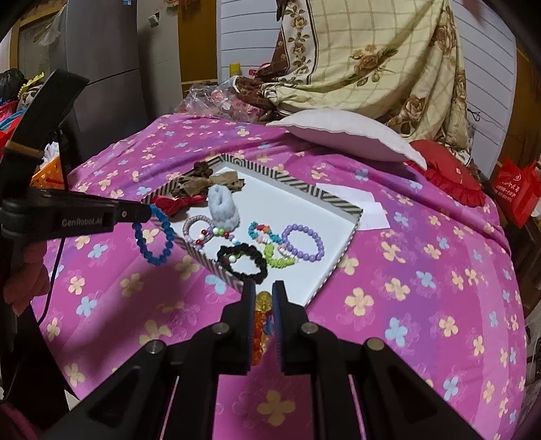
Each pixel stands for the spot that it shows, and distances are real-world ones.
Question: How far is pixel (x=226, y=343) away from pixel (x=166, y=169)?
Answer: ~50.4 cm

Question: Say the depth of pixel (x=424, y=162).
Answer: Pixel (x=424, y=162) sits about 43.2 cm away.

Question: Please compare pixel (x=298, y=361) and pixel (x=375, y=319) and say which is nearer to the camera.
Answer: Pixel (x=298, y=361), by the look of it.

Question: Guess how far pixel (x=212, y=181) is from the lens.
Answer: About 39.1 cm.

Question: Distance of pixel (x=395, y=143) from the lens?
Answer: Depth: 44.9 cm.

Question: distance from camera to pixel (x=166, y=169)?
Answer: The depth is 47.8 cm.

